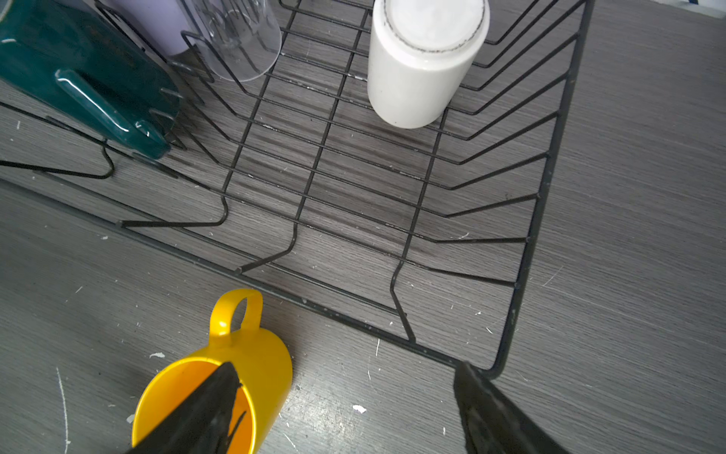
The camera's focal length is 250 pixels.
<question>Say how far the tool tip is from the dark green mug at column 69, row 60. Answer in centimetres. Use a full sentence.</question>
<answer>From the fingertips, the distance to the dark green mug at column 69, row 60 comes to 26.1 centimetres.</answer>
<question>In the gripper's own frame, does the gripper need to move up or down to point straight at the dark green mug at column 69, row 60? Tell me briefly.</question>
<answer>Move up.</answer>
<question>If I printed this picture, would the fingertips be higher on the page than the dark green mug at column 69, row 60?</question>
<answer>No.</answer>
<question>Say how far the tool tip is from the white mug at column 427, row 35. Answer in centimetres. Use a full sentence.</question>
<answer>From the fingertips, the distance to the white mug at column 427, row 35 comes to 19.9 centimetres.</answer>
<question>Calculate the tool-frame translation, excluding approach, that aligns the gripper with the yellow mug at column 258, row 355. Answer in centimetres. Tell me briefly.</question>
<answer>The gripper should go 6.6 centimetres left and 8.2 centimetres down.</answer>
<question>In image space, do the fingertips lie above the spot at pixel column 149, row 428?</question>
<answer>Yes.</answer>
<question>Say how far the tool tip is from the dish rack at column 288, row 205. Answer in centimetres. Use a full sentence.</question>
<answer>From the fingertips, the distance to the dish rack comes to 20.0 centimetres.</answer>
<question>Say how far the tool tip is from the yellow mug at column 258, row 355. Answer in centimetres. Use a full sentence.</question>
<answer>From the fingertips, the distance to the yellow mug at column 258, row 355 comes to 12.9 centimetres.</answer>
